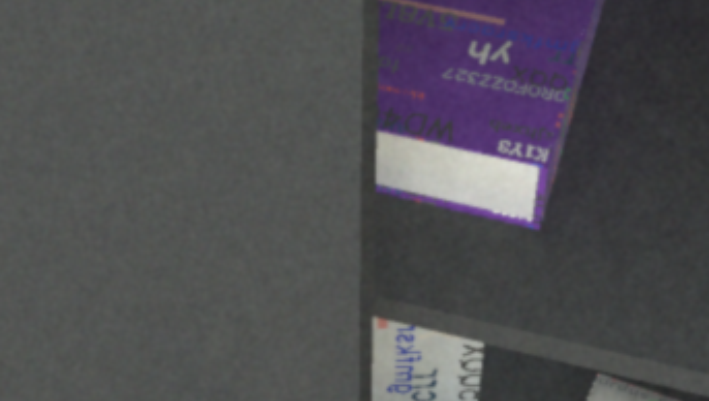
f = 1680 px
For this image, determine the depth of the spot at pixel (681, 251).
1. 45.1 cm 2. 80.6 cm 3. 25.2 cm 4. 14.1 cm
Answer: 1. 45.1 cm
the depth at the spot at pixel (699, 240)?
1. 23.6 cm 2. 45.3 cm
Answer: 2. 45.3 cm
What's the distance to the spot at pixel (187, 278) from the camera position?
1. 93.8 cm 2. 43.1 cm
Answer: 2. 43.1 cm
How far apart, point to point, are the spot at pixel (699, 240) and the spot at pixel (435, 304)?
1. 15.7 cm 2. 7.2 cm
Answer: 2. 7.2 cm
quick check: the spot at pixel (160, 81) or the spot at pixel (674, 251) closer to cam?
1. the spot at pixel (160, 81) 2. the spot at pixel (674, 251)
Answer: 1. the spot at pixel (160, 81)
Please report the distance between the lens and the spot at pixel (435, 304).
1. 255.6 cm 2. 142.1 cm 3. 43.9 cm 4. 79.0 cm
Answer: 3. 43.9 cm
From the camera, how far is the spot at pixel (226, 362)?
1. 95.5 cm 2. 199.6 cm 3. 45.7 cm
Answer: 3. 45.7 cm
